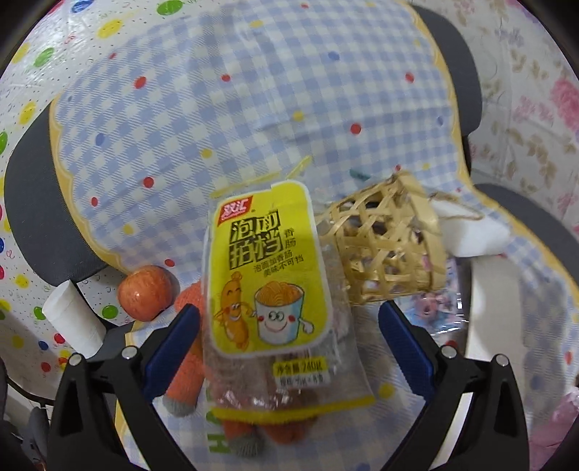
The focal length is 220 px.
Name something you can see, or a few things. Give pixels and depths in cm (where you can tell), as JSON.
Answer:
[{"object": "sausage packet", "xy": [269, 290], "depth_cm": 12.3}, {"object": "checked cloth", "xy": [216, 438]}]

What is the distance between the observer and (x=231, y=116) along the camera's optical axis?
19.9 centimetres

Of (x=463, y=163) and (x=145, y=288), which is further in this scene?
(x=463, y=163)

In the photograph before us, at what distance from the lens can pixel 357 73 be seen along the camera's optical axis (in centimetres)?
20.4

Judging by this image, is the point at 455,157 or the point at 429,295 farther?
the point at 455,157

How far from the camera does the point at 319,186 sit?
27.5 centimetres

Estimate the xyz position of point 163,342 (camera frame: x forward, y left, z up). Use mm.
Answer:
(73, 50, -39)

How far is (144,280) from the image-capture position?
0.759 feet

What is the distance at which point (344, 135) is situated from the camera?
242 mm

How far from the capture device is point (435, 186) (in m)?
0.289

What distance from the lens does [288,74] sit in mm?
195

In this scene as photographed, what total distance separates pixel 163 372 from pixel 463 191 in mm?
423

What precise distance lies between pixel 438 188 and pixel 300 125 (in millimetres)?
238

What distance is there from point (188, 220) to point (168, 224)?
0.086ft

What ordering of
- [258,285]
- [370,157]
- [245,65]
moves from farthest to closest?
1. [370,157]
2. [245,65]
3. [258,285]

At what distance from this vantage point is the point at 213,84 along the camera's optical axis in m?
0.177

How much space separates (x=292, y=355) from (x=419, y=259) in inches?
3.42

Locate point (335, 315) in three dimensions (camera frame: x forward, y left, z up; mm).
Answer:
(103, -23, -34)
